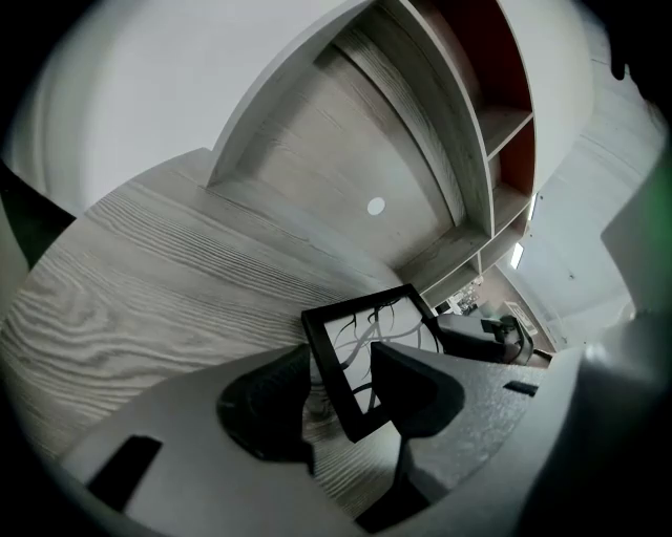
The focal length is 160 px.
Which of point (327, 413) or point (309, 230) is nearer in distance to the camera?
point (327, 413)

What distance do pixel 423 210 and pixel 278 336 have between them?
19.46 inches

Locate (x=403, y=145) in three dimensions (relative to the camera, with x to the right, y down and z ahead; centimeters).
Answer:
(14.9, -27.3, 28.5)

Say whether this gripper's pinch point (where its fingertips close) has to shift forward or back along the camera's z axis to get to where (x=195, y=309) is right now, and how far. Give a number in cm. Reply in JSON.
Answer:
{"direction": "back", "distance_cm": 2.8}

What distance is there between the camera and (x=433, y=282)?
0.49m

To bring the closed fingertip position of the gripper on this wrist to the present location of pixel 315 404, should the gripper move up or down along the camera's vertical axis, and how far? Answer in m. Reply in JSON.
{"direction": "down", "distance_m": 0.052}

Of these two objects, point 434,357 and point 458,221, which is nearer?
point 434,357

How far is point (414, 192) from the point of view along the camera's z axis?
380mm

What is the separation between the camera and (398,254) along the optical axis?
0.54 m

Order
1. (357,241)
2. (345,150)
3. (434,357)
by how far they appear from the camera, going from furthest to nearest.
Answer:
1. (357,241)
2. (345,150)
3. (434,357)

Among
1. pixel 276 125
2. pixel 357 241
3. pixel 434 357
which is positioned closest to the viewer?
pixel 434 357

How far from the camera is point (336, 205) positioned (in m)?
0.36

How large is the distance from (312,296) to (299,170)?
25.5 centimetres

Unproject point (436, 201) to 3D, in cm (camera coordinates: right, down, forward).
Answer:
(30.3, -20.0, 41.5)

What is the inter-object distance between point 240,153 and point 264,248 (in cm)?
20.2

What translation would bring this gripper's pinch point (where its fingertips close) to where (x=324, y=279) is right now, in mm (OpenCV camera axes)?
(-24, -36, 110)

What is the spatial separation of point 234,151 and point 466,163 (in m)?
0.46

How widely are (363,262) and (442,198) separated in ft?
1.07

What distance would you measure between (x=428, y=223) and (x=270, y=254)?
19.72 inches

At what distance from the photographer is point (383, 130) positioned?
0.842 feet

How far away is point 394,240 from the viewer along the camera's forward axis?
0.49 meters

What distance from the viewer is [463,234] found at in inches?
18.11

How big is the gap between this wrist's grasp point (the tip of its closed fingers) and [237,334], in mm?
79

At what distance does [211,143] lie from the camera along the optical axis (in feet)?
0.39

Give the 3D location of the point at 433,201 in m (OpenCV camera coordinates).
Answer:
(0.290, -0.198, 0.413)

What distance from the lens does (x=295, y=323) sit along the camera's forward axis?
0.455ft

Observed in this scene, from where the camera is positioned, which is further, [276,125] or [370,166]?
[370,166]
